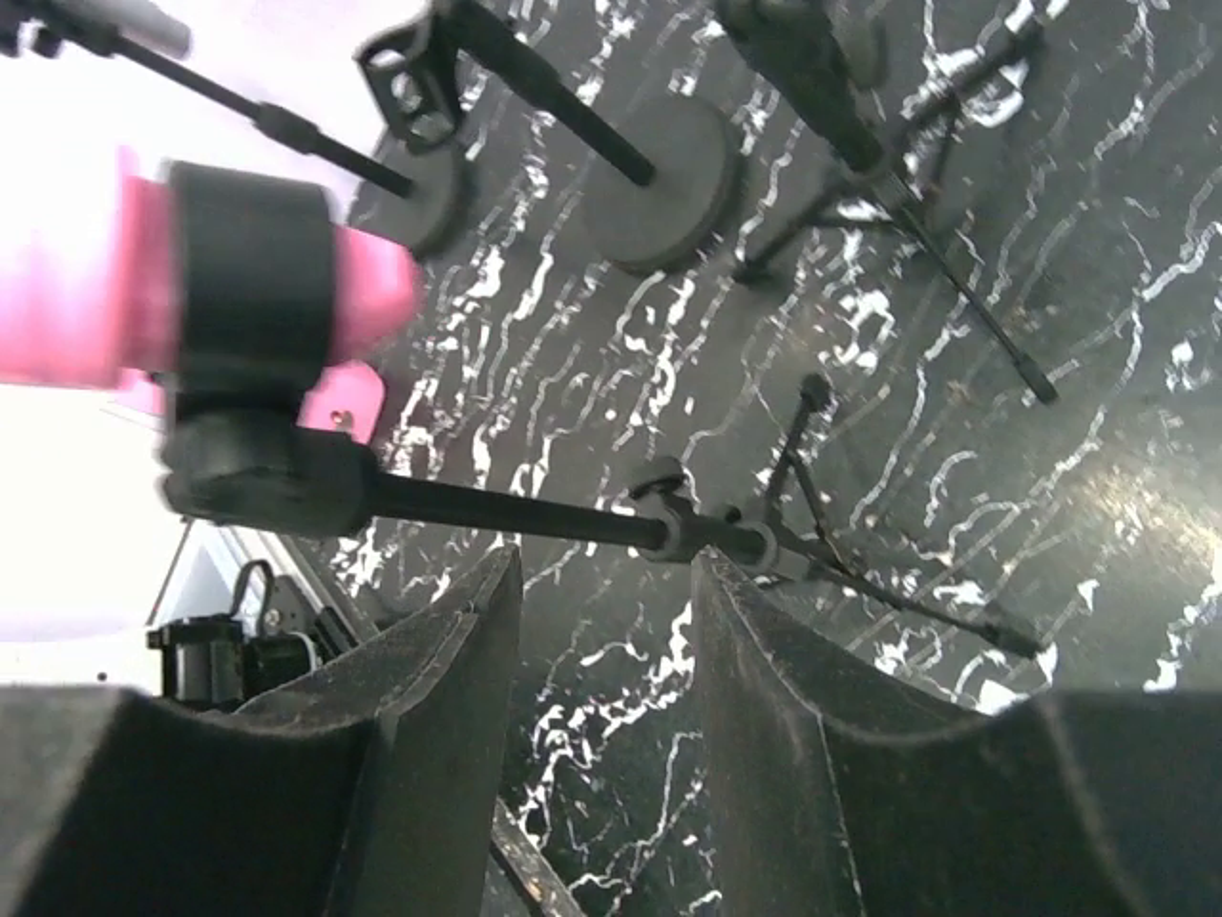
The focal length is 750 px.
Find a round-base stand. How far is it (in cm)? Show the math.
Pixel: (652, 228)
Edges: (615, 264), (711, 104)
Size in pixels = sqrt((711 - 615)**2 + (264 - 104)**2) = 187 px
Physical size ~ 11.2 cm
Depth = focal length * physical size / size in pixels = 750 * 11.2 / 187 = 44.9 cm
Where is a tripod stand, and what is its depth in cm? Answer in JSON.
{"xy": [783, 37], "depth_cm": 22.8}
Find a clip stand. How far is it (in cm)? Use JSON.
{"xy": [663, 176], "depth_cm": 46.4}
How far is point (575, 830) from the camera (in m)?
0.459
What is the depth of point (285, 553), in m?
0.712
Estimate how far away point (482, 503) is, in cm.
19.3
